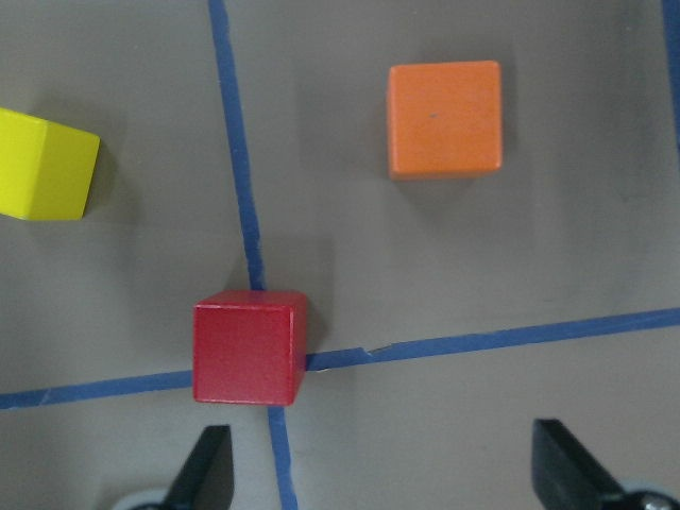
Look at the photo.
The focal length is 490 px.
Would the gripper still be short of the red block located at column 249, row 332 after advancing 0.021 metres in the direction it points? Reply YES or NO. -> YES.
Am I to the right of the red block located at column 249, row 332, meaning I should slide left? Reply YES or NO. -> YES.
